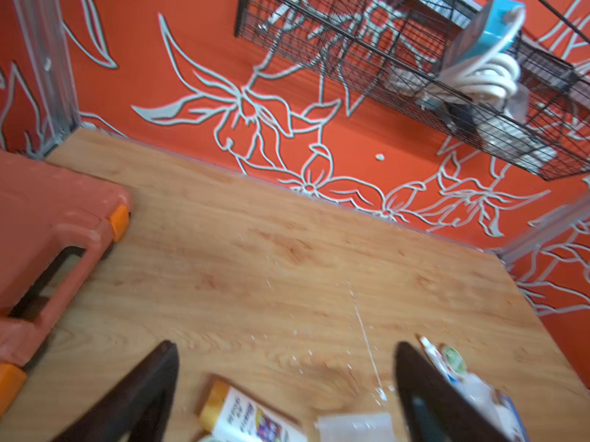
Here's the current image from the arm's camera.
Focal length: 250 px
(1) The gripper must shift which way to line up with the orange tool case at <13, 209>, left or right?
Solution: left
(2) how far ahead along the gripper direction is the orange tool case at <13, 209>
(Unit: centimetres) Digits only.
Solution: 18.1
